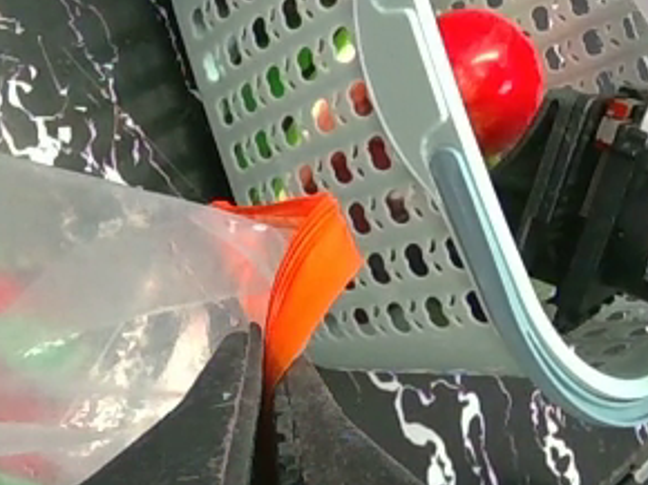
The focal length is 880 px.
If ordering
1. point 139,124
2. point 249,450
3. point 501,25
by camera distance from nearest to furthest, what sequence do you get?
1. point 249,450
2. point 139,124
3. point 501,25

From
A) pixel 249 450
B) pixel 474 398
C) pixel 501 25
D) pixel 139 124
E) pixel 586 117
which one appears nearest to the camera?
pixel 249 450

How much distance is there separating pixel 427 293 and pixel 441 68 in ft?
0.295

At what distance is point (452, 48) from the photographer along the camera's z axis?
43.8 centimetres

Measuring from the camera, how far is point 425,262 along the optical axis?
0.333 metres

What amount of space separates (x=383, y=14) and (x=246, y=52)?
0.096 meters

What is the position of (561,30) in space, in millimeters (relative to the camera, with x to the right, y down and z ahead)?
(123, -110, 462)

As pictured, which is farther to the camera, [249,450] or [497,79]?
[497,79]

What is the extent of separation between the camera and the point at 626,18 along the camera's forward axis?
0.441m

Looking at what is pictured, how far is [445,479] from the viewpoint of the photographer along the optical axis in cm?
49.9

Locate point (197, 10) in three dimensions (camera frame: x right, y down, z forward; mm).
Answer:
(-58, -107, 401)

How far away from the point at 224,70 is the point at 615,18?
0.654 feet

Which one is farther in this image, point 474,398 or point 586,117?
point 474,398

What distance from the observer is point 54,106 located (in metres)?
0.386

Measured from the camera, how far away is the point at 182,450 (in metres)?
0.094

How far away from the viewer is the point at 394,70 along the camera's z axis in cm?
30.1

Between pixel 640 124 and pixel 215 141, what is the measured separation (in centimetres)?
20.1

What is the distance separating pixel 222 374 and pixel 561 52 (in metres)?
0.390

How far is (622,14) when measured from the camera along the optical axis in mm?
440

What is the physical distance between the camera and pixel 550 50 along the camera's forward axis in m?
0.473

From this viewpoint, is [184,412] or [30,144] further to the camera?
[30,144]

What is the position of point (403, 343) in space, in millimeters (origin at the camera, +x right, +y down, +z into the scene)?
(33, 42, 367)

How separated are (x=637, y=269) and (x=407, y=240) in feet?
0.305
